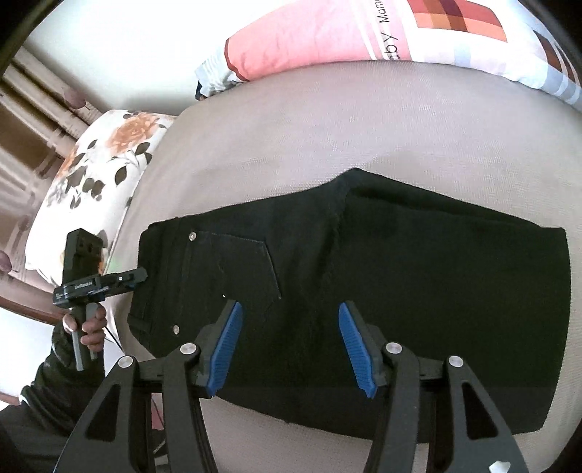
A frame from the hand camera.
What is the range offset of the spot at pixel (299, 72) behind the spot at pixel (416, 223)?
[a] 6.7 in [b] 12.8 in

a

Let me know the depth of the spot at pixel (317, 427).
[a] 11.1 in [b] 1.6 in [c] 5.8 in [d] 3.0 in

c

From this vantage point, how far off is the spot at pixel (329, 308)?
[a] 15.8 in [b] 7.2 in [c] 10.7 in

b

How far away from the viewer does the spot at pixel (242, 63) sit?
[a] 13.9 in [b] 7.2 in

a

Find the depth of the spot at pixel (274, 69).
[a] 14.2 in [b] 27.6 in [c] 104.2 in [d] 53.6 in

a

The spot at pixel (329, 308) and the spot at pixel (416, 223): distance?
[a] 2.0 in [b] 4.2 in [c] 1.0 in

b

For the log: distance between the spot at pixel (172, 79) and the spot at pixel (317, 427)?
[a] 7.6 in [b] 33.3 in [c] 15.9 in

b

